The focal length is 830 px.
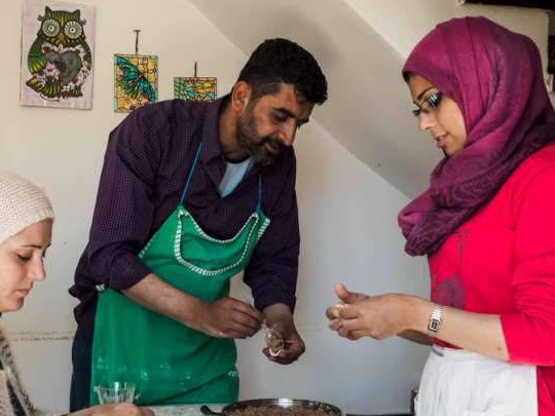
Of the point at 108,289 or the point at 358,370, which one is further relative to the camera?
the point at 358,370

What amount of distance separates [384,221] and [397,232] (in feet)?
0.26

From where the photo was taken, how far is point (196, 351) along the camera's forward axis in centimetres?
266

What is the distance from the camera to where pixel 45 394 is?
335cm

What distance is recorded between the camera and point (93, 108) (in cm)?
344

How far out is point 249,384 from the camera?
3.67 m

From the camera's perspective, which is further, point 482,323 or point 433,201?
point 433,201

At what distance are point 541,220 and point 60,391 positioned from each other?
90.2 inches

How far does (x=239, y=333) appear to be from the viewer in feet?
8.27

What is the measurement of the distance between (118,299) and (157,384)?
30cm

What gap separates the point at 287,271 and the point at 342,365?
3.47 ft

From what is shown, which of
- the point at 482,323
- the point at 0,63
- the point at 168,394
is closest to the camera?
the point at 482,323

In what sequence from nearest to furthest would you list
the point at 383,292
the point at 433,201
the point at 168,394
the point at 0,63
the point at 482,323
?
the point at 482,323
the point at 433,201
the point at 168,394
the point at 0,63
the point at 383,292

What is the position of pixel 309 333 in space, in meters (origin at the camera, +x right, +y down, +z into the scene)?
(0.15, 0.57, 3.78)

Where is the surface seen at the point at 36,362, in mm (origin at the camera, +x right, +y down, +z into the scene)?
(-989, 632, 3339)

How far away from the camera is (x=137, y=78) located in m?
3.49

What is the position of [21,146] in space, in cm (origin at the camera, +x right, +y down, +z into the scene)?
(-104, -25, 333)

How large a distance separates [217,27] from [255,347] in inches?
55.5

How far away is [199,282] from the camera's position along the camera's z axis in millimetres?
2738

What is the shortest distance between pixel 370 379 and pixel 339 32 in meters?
1.72

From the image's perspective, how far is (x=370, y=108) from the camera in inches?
127

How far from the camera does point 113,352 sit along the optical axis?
2573 mm
